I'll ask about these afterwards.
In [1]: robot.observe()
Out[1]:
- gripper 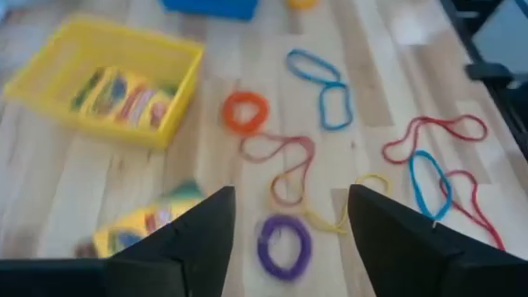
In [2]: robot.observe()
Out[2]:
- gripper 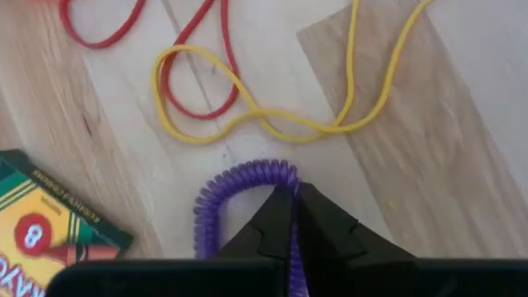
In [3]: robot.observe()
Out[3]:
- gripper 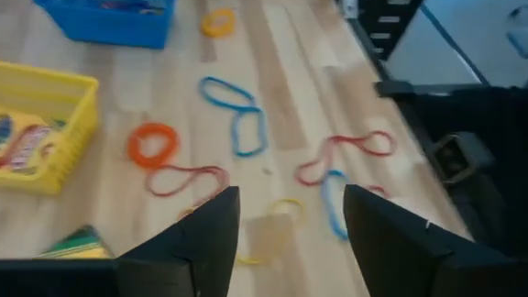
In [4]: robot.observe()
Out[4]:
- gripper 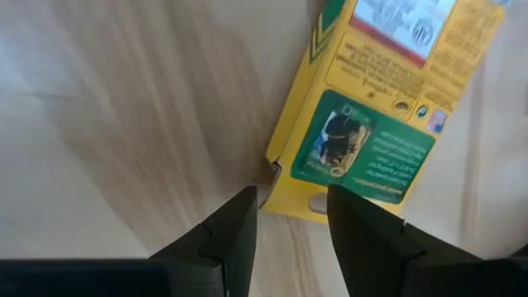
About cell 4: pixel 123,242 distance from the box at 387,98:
10.9 cm.
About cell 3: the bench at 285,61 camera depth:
42.6 cm.
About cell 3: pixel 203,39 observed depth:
43.2 cm.
